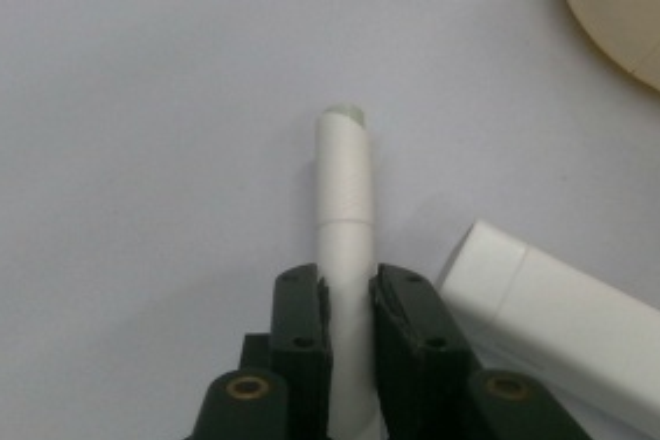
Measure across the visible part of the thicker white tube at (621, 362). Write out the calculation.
Actual size ≈ 2.3 cm
Edge pixels: (599, 408), (649, 308)
Size in the image = √((649 - 599)² + (408 - 308)²) = 112 px
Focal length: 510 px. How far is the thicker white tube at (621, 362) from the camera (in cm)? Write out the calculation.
Distance = focal length × actual size / size in the image = 510 × 2.3 / 112 = 10.5 cm
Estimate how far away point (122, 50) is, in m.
0.139
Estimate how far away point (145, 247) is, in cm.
12.4
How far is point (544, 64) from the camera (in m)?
0.136
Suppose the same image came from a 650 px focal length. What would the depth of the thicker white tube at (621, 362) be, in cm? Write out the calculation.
Distance = focal length × actual size / size in the image = 650 × 2.3 / 112 = 13.3 cm
